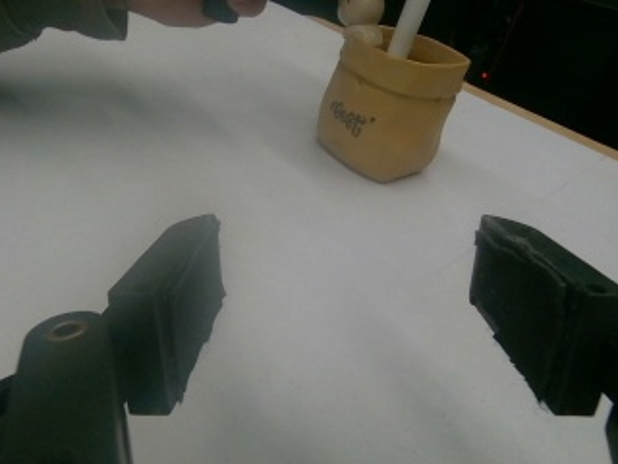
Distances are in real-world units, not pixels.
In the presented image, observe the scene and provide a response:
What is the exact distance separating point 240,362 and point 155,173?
131mm

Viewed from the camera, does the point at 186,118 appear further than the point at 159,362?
Yes

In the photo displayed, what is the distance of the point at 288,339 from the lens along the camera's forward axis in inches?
6.49

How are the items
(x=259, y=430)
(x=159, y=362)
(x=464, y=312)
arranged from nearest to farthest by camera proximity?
1. (x=159, y=362)
2. (x=259, y=430)
3. (x=464, y=312)

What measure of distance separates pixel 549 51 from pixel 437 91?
5.379ft

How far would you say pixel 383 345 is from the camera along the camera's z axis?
6.72 inches

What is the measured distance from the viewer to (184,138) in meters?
0.273

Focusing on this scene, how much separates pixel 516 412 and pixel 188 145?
22.7cm

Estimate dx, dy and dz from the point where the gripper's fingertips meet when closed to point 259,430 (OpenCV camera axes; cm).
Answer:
(-2.6, 5.5, 2.3)

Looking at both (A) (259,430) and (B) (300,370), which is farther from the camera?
(B) (300,370)

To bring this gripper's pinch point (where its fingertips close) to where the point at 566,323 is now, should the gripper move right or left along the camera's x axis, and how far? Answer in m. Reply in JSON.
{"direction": "right", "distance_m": 0.035}

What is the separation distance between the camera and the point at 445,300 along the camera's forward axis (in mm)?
197

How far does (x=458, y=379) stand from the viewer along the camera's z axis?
0.164 metres

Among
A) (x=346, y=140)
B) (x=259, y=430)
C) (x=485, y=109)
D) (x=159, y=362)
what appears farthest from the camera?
(x=485, y=109)

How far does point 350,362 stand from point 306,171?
0.140 meters

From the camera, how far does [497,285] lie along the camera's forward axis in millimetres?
94

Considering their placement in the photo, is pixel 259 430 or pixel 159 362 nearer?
pixel 159 362

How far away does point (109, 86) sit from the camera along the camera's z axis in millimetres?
315

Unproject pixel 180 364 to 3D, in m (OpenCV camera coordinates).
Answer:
(-0.023, 0.024, 0.075)

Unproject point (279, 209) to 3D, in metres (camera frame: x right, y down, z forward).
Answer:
(-0.016, -0.012, 0.230)

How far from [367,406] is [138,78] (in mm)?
305

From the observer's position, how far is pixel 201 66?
0.378 meters

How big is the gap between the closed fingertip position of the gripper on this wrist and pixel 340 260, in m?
0.094

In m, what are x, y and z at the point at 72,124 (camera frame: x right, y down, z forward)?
(-0.149, -0.067, 0.264)

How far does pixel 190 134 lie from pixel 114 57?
5.81 inches

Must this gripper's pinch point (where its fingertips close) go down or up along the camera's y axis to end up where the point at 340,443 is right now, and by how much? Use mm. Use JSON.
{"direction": "down", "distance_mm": 60}

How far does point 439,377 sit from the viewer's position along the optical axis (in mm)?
163
